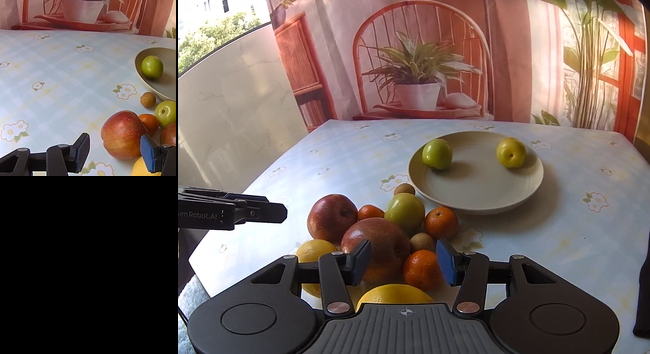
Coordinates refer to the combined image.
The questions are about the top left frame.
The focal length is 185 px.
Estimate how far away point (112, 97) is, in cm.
33.5
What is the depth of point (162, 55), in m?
0.442
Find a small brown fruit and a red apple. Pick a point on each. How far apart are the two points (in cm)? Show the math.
Small brown fruit: at (147, 99), depth ≈ 31.6 cm
Red apple: at (122, 134), depth ≈ 21.9 cm
Offset across the image ≈ 6.2 cm
Depth offset = 31.6 - 21.9 = 9.7 cm
Total distance = √(offset across the image² + depth offset²) = √(6.2² + 9.7²) = 11.5 cm
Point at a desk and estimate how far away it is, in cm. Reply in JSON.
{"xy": [31, 80], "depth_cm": 33.5}
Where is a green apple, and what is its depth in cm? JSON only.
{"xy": [168, 113], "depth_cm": 27.4}
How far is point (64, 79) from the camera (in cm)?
35.1
